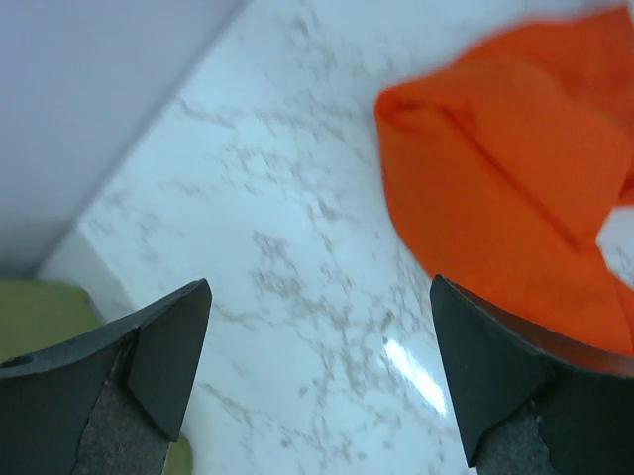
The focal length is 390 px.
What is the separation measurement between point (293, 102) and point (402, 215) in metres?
0.192

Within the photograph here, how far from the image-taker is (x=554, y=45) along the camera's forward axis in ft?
1.185

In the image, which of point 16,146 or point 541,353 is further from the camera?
point 16,146

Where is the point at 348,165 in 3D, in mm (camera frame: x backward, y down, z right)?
(-440, -83, 29)

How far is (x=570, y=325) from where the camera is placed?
1.131 ft

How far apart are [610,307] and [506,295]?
0.294ft

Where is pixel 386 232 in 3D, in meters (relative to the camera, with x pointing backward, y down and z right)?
(-0.423, -0.008, 0.070)

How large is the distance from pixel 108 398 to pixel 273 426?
0.414 m

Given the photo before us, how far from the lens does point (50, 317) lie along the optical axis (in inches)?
17.65

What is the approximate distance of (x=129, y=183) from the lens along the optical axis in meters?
0.532

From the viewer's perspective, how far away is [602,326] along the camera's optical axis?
0.342m

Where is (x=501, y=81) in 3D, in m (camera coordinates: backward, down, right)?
(-0.348, -0.143, 0.162)

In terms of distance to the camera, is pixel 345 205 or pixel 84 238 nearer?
pixel 345 205

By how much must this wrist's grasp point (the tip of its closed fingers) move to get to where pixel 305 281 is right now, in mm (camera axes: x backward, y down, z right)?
(-298, 30, -18)

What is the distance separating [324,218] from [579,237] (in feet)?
0.817

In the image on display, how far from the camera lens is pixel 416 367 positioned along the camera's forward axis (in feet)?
1.330

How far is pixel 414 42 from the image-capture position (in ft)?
1.397

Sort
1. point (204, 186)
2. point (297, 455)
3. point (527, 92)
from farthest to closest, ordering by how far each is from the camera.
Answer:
point (204, 186)
point (297, 455)
point (527, 92)

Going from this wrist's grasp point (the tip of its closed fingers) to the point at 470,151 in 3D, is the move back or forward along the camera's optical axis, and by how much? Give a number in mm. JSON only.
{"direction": "forward", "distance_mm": 204}

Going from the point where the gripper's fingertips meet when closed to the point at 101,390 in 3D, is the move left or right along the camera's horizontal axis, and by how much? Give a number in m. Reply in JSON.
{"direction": "left", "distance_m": 0.042}

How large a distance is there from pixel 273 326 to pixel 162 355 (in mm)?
358

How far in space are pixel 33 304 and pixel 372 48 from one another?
48.8 cm

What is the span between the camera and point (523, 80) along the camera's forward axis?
1.129ft

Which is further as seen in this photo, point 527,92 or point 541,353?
point 527,92

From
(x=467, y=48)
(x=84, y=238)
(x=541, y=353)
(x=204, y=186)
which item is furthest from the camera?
(x=84, y=238)

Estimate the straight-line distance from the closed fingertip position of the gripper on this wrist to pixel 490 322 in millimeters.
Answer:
68

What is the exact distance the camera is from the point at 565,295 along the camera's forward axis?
1.133ft
